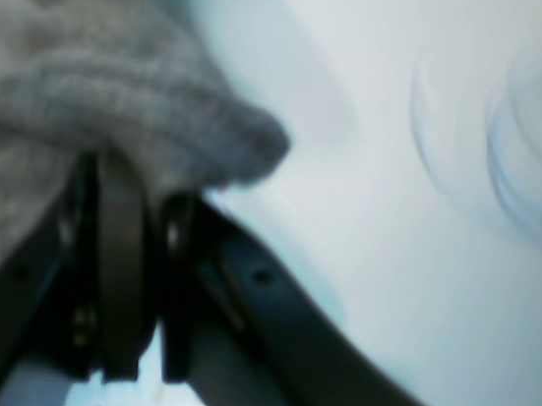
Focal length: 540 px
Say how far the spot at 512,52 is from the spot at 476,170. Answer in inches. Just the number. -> 4.8
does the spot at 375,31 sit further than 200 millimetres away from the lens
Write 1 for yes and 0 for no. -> 1
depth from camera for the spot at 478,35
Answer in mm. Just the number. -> 563
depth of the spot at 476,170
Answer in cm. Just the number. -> 52.0
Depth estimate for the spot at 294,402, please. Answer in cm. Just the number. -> 6.2
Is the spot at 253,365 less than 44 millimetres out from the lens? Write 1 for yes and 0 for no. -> 0
